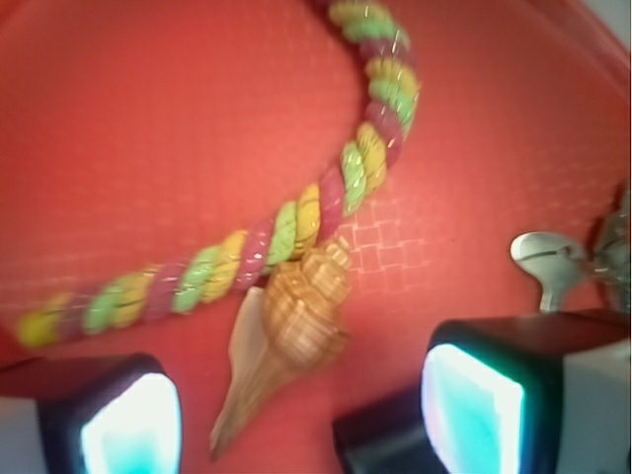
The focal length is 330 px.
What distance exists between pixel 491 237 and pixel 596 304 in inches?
2.17

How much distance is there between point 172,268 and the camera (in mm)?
106

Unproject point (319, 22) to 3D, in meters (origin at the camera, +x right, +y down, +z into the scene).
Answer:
(0.008, -0.092, 0.133)

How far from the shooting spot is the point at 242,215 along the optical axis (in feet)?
0.40

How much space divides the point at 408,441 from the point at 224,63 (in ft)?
0.49

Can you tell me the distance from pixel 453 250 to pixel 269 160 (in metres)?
0.08

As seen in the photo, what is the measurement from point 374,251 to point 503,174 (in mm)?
63

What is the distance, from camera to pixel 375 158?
10.3 centimetres

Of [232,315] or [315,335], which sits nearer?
[315,335]

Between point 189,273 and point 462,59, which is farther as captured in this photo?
point 462,59

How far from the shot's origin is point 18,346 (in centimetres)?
11.3

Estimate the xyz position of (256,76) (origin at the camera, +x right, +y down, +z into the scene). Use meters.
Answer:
(-0.018, -0.066, 0.128)

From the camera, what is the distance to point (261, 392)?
0.10 metres

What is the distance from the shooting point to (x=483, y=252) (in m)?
0.12

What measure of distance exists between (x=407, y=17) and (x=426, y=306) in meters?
0.12

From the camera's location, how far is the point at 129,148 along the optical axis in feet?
0.40

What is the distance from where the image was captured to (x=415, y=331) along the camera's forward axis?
11.8 centimetres

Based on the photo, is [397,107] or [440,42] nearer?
[397,107]

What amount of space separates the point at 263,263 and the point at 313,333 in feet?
0.10

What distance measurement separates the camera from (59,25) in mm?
129

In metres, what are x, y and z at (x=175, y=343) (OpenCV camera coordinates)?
(-0.044, 0.036, 0.114)
